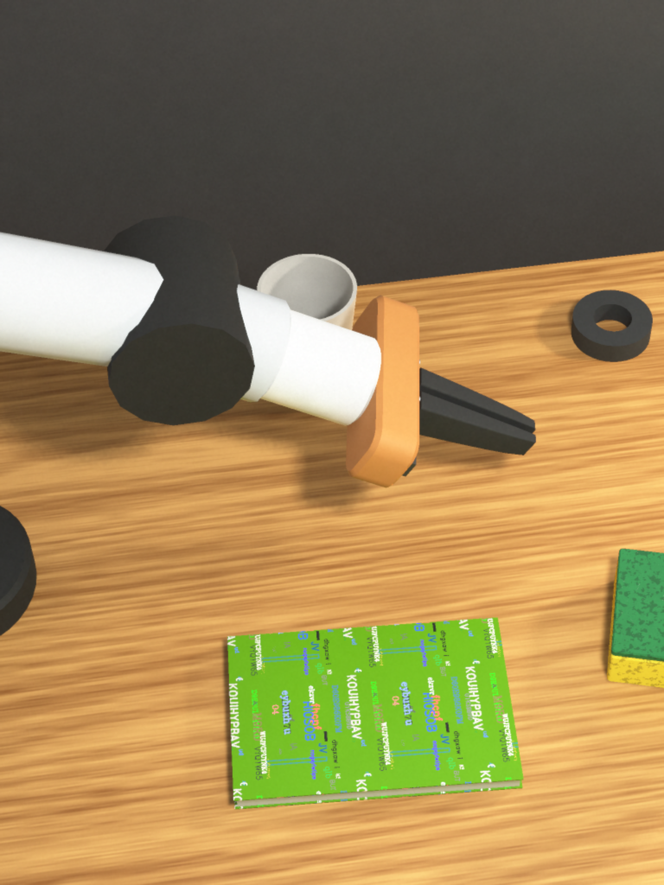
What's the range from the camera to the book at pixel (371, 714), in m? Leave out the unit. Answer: 1.23
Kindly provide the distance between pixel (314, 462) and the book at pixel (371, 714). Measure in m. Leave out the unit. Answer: 0.24
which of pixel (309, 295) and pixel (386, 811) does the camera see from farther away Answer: pixel (309, 295)
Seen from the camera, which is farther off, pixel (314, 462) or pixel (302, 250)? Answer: pixel (302, 250)
